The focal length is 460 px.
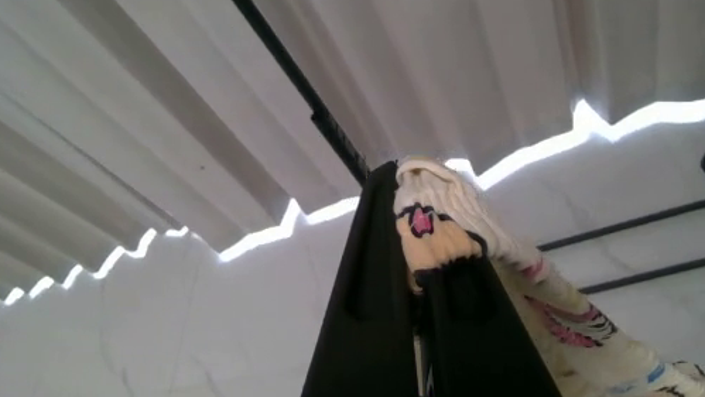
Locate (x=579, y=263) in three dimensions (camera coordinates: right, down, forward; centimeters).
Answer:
(57.5, 16.4, 114.2)

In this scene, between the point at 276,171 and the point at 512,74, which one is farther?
the point at 276,171

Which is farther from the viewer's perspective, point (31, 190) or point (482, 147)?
point (31, 190)

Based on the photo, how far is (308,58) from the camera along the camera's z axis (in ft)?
3.631

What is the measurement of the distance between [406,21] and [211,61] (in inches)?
18.57

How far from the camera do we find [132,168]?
141.4 centimetres

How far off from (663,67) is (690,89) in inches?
4.43

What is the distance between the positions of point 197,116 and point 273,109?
0.222 m

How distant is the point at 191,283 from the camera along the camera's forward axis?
166.7 centimetres

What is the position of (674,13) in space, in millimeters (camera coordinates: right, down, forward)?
(716, -412, 983)

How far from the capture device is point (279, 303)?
1464mm

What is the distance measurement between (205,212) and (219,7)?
0.777 meters

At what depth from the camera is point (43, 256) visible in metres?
1.809

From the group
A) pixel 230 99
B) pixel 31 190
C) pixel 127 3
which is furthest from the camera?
pixel 31 190

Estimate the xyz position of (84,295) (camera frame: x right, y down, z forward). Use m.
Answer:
(-1.059, 0.386, 1.836)

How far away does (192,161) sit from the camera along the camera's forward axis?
54.17 inches

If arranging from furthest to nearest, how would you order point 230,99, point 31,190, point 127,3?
point 31,190 → point 230,99 → point 127,3

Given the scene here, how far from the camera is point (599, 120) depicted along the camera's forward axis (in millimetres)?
1248

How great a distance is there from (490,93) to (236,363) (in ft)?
3.504

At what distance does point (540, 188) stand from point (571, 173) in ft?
0.313

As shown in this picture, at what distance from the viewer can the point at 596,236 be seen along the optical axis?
115.7 cm

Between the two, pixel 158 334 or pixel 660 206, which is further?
pixel 158 334

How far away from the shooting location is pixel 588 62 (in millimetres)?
1106
